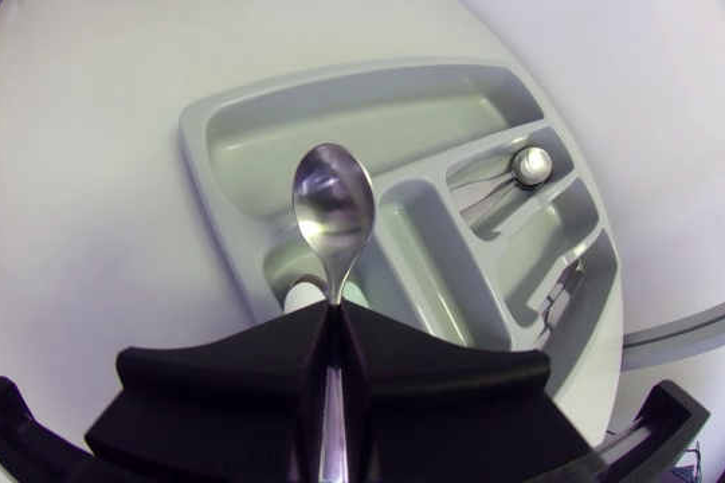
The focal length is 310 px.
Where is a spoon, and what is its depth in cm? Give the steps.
Position in the image: (333, 199)
Edges: (298, 224), (373, 224)
Span in pixels = 373 − 298 = 75 px
True span ≈ 2.3 cm
Distance from the camera = focal length × true span ÷ span in pixels = 310 × 2.3 ÷ 75 = 9.5 cm
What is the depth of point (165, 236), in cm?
15.1
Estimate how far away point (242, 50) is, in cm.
21.8
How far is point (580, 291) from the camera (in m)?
0.256
